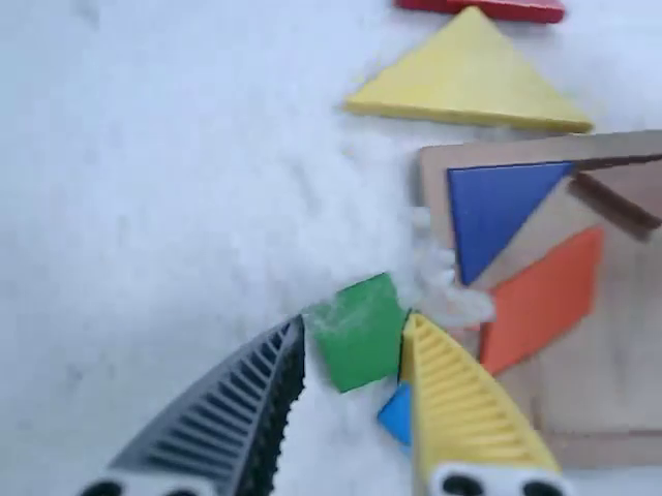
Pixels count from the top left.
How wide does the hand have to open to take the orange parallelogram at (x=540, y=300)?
2.8 cm.
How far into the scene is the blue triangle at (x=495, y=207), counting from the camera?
17.3 cm.
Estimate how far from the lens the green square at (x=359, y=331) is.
16.9 cm.
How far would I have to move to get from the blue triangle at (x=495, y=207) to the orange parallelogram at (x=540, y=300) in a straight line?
3.8 cm.
